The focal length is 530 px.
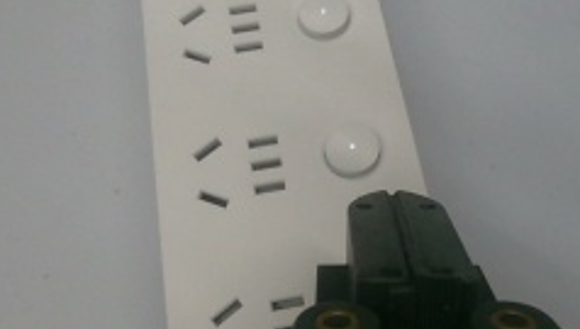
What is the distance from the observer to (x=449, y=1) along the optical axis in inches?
7.36

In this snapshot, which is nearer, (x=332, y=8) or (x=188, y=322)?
(x=188, y=322)

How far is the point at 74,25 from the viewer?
19.4 cm

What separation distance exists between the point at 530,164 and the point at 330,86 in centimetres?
7.1

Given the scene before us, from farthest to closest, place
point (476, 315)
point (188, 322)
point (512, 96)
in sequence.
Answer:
point (512, 96)
point (188, 322)
point (476, 315)

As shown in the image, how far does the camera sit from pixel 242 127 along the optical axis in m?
0.138

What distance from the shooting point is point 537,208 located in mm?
156

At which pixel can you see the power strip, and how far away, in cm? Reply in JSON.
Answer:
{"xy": [244, 93], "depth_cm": 14.2}

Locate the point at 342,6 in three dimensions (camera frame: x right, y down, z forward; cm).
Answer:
(1.5, -4.4, 14.9)

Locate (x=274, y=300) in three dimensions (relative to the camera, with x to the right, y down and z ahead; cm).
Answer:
(-0.3, 3.1, 12.0)

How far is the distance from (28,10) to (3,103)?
3.7 centimetres

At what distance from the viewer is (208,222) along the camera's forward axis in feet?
0.423

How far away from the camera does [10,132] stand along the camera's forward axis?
179 mm

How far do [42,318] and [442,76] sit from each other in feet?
0.470

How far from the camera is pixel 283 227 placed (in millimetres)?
127

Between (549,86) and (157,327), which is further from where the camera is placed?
(549,86)

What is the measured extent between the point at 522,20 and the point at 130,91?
0.136 m

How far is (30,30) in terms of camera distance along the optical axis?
7.65 inches
